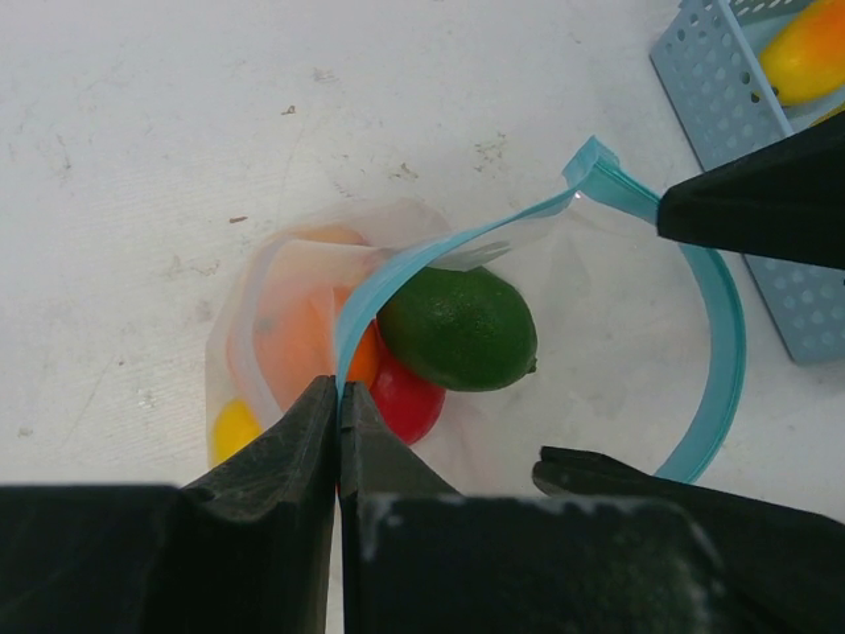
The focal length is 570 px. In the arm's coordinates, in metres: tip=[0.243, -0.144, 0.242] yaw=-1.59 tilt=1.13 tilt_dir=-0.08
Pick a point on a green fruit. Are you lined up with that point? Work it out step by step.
Green fruit: pixel (456, 322)
Spot straight below the gripper: (317, 432)
Offset right in the picture ≈ 0.059 m
Offset up in the picture ≈ 0.044 m
Picture right, in the arm's axes = (cos(yaw), sin(yaw)) = (cos(-1.59), sin(-1.59)) = (-0.019, -1.000)
Picture up, in the arm's axes = (-sin(yaw), cos(yaw)) = (1.000, -0.019)
Move = offset right · picture right + offset up · picture up = 0.059 · (-0.019, -1.000) + 0.044 · (1.000, -0.019) = (0.043, -0.060) m
New position = tip + move = (0.243, -0.144) + (0.043, -0.060) = (0.286, -0.204) m
Length of the move = √(0.043² + (-0.060)²) = 0.074 m
Lined up (within 0.02 m)? 0.074 ≥ 0.02, so no
